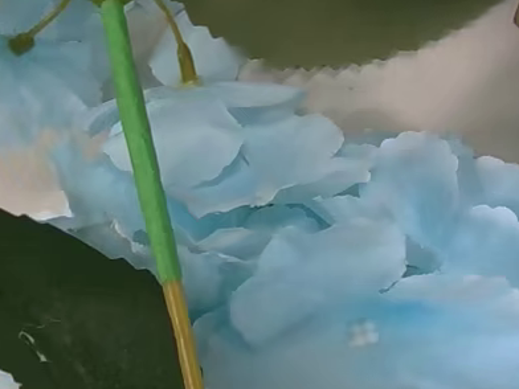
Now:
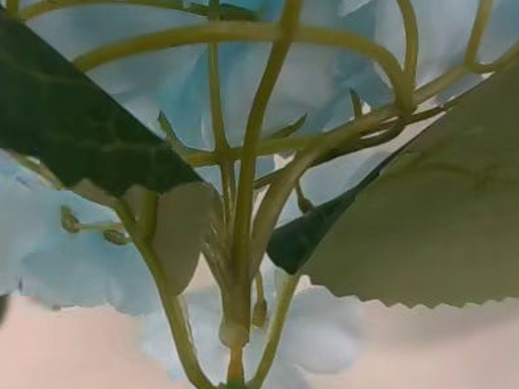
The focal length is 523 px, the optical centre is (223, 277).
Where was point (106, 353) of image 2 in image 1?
out of view
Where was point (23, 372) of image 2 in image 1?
out of view
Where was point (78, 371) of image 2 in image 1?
out of view
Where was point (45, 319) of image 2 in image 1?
out of view
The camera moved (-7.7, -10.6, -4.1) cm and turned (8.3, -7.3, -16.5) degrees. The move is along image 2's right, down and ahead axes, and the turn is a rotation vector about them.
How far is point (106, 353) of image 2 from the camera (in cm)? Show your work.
Same point in image 1: out of view, so can't triangulate
Depth ~ 28.5 cm
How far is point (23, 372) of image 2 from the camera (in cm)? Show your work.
Same point in image 1: out of view, so can't triangulate
Depth ~ 32.1 cm
